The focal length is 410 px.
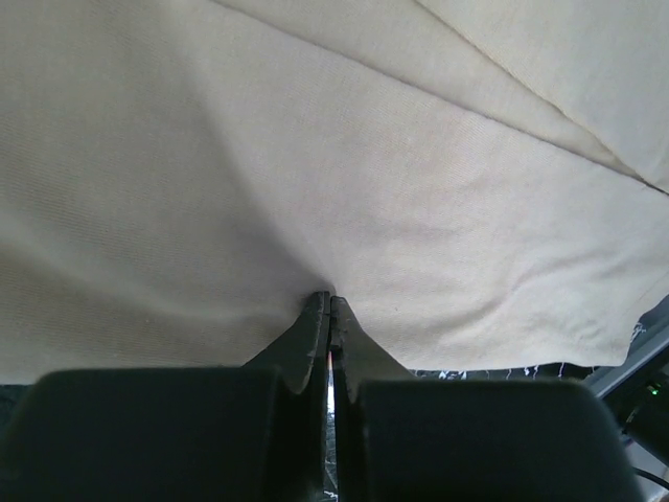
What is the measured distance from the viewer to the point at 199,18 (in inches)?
3.78

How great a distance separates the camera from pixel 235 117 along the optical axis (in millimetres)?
111

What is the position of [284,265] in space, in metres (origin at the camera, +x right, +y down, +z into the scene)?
(-0.017, 0.004, 0.139)

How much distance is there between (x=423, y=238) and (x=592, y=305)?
161 mm

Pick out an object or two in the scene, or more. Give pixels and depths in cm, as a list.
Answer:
- tan cloth [315, 157]: 12.8 cm

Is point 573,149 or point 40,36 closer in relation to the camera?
point 40,36

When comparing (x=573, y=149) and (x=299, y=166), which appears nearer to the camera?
(x=299, y=166)

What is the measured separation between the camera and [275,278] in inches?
5.51

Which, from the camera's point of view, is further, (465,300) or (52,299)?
(465,300)

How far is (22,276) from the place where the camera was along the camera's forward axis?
0.339ft

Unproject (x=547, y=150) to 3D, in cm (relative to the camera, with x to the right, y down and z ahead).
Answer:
(9.2, -4.5, 17.5)

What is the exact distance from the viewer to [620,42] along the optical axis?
0.555 feet

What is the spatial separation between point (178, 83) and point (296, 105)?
0.033 m

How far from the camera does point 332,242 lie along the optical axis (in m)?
0.145

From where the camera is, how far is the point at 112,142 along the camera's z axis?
100 millimetres

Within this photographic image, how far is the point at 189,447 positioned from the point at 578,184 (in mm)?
214

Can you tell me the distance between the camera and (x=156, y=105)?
101mm

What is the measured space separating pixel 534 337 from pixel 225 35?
22.1cm
